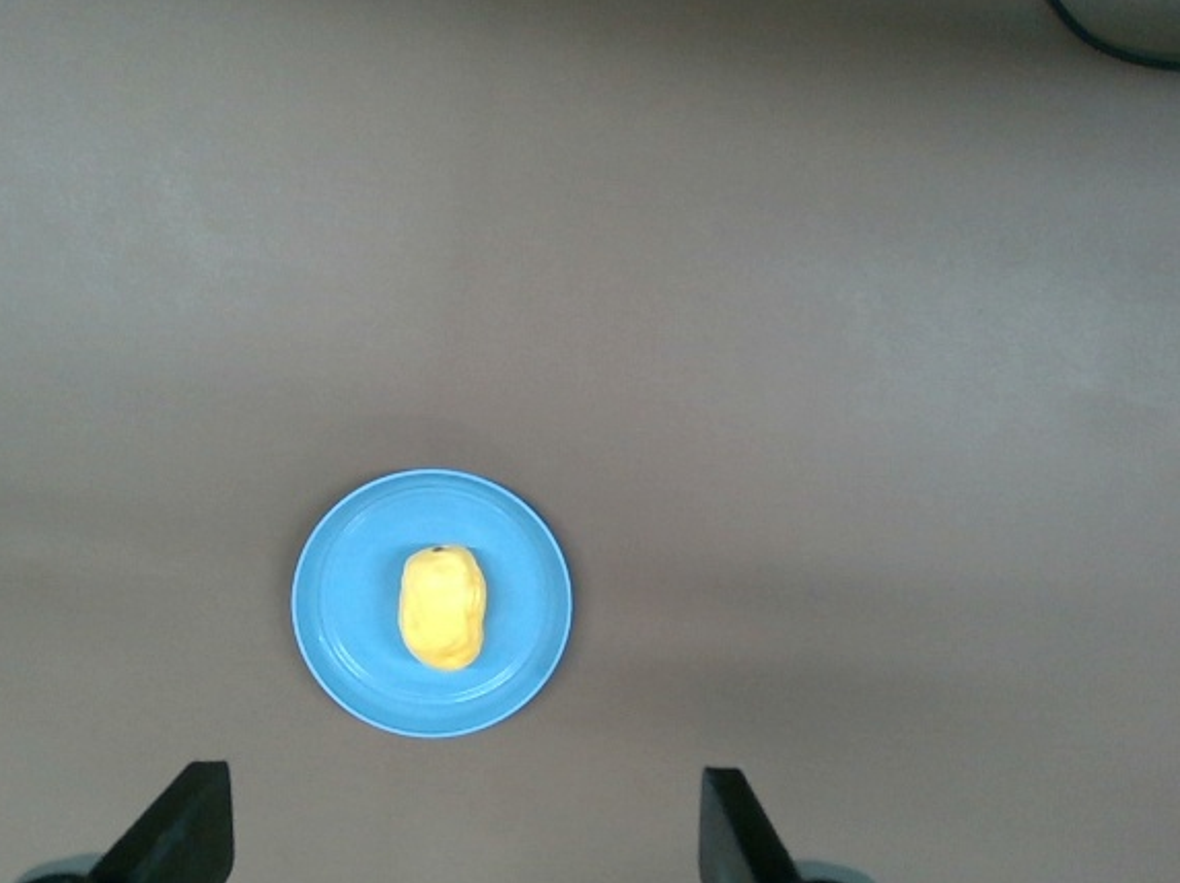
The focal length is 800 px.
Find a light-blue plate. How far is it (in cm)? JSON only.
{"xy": [408, 511], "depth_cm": 57.5}
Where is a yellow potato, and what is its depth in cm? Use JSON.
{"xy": [441, 608], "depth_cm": 53.9}
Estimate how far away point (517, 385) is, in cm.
57.1
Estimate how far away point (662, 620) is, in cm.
60.1
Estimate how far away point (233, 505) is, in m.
0.575
